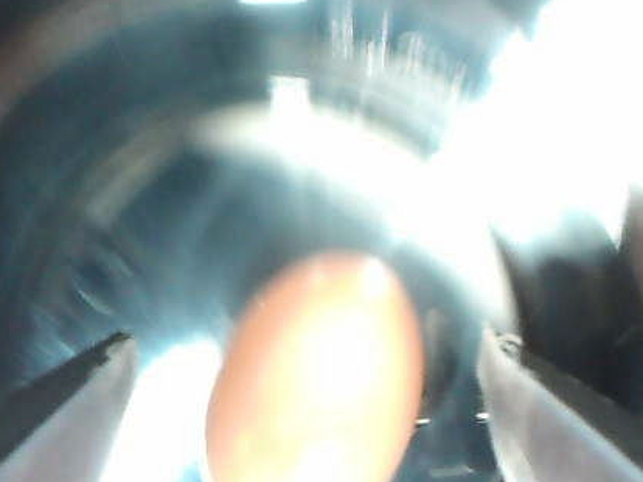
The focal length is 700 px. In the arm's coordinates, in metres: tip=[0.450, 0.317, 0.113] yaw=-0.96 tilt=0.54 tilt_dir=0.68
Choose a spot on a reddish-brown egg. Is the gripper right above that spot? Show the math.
Reddish-brown egg: pixel (312, 395)
Where the gripper would land: (323, 345)
Error right in the picture ~ -0.002 m
Error up in the picture ~ -0.012 m
Picture right, in the arm's axes = (cos(yaw), sin(yaw)) = (cos(-0.96), sin(-0.96)) = (0.574, -0.819)
Picture up, in the arm's axes = (-sin(yaw), cos(yaw)) = (0.819, 0.574)
Move = error right * picture right + error up * picture up = -0.002 * (0.574, -0.819) + (-0.012) * (0.819, 0.574) = (-0.011, -0.005) m
Target = tip + move = (0.450, 0.317) + (-0.011, -0.005) = (0.439, 0.312) m
Distance to move = sqrt((-0.011)**2 + (-0.005)**2) = 0.012 m
Lined up (within 0.02 m)? 0.012 < 0.02, so yes
